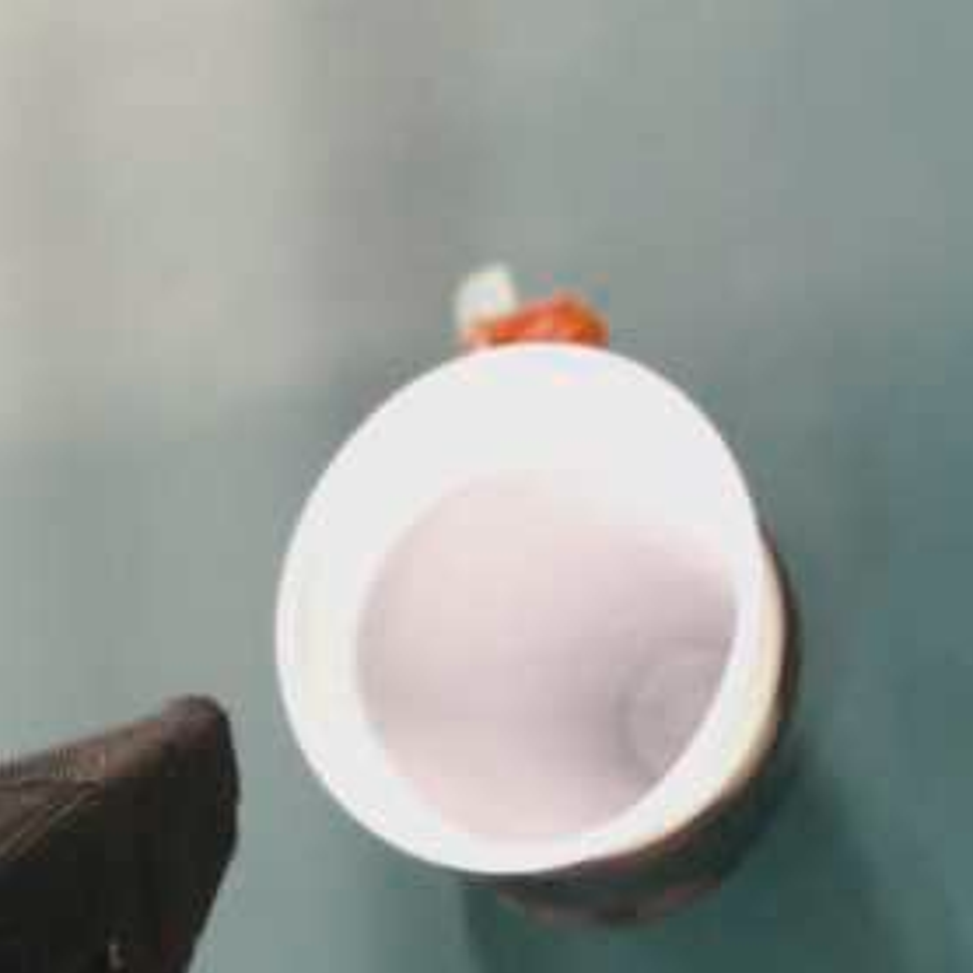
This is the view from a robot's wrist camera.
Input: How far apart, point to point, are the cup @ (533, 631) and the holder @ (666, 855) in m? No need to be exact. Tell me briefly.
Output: Best guess: 0.05 metres.
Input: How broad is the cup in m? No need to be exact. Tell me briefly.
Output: Somewhere near 0.08 metres.
